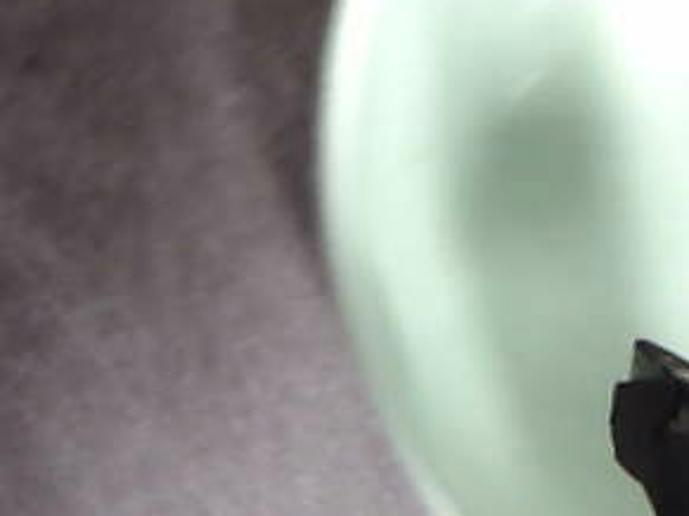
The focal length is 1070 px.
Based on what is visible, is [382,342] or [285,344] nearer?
[382,342]

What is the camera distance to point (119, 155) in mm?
170

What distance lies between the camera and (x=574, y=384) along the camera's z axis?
0.18m

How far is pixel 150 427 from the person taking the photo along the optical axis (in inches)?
6.70

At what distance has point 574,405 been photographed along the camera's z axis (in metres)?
0.17

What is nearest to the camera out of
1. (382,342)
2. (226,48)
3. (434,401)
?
(382,342)

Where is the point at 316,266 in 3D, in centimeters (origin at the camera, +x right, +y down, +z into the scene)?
(-0.5, 0.1, 17.8)

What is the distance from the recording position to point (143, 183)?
0.17 metres

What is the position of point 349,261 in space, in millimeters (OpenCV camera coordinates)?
(1, 0, 125)

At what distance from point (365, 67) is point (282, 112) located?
0.164 feet

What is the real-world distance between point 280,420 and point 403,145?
1.92 inches

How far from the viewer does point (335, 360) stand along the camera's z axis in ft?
0.58

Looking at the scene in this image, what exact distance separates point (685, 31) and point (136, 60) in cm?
9.2

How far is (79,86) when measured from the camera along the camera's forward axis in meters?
0.17

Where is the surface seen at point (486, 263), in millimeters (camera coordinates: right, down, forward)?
(23, 1, 177)

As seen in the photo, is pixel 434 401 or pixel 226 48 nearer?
pixel 434 401

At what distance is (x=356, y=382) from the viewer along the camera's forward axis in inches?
7.06

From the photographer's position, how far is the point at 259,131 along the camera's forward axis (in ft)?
0.58

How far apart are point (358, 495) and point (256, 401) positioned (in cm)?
2.3

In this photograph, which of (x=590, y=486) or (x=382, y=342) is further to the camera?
(x=590, y=486)

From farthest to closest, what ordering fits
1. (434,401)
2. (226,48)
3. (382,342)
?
(226,48), (434,401), (382,342)

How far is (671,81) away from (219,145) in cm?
7.7
